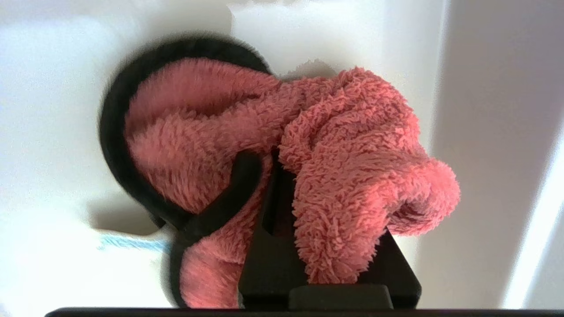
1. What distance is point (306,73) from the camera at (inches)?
~4.7 inches
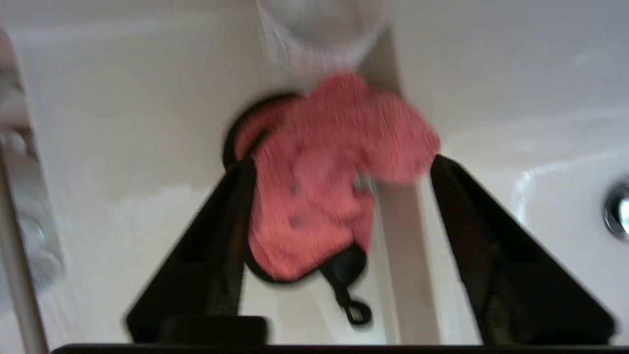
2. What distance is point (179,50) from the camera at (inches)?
~9.0 inches
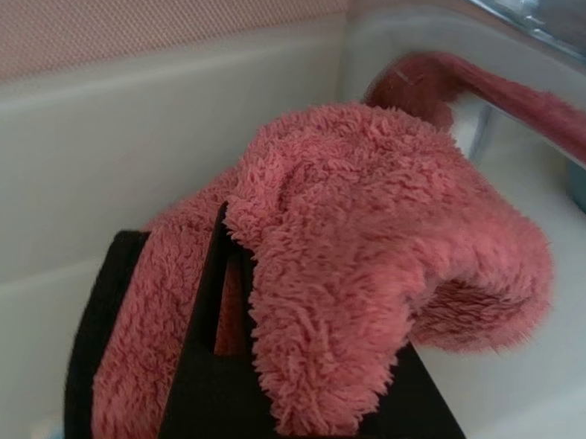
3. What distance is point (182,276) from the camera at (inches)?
~4.1 inches
